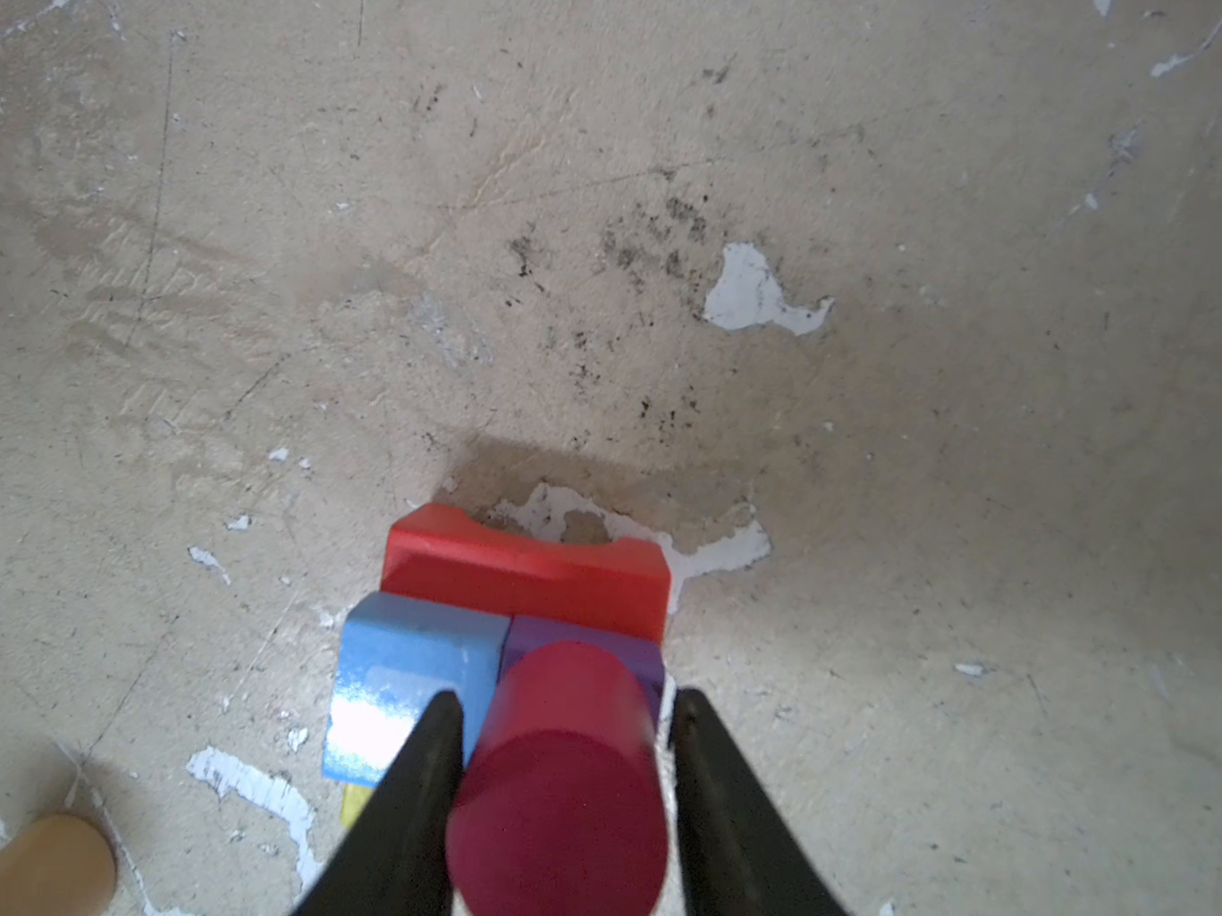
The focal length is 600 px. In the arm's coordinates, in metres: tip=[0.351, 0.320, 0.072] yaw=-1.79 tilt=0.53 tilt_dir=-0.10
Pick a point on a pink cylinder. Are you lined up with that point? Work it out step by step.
Pink cylinder: at (557, 825)
Spot straight below the gripper: (556, 727)
Offset right in the image ≈ 0.001 m
Offset up in the image ≈ -0.005 m
Image right, in the arm's axes = (cos(yaw), sin(yaw)) = (cos(-1.79), sin(-1.79)) = (-0.217, -0.976)
Image up, in the arm's axes = (-sin(yaw), cos(yaw)) = (0.976, -0.217)
Move = offset right × image right + offset up × image up = 0.001 × (-0.217, -0.976) + (-0.005) × (0.976, -0.217) = (-0.005, 0.000) m
Goal = tip + move = (0.351, 0.320) + (-0.005, 0.000) = (0.346, 0.320) m
Length of the move = √((-0.005)² + 0.000²) = 0.005 m
Lined up (within 0.02 m)? 0.005 < 0.02, so yes
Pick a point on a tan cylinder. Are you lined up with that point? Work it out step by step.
Tan cylinder: at (44, 881)
Spot straight below the gripper: (556, 727)
Offset right in the image ≈ -0.126 m
Offset up in the image ≈ -0.059 m
Image right, in the arm's axes = (cos(yaw), sin(yaw)) = (cos(-1.79), sin(-1.79)) = (-0.217, -0.976)
Image up, in the arm's axes = (-sin(yaw), cos(yaw)) = (0.976, -0.217)
Move = offset right × image right + offset up × image up = -0.126 × (-0.217, -0.976) + (-0.059) × (0.976, -0.217) = (-0.030, 0.136) m
Goal = tip + move = (0.351, 0.320) + (-0.030, 0.136) = (0.321, 0.456) m
Length of the move = √((-0.030)² + 0.136²) = 0.139 m
Lined up (within 0.02 m)? 0.139 ≥ 0.02, so no
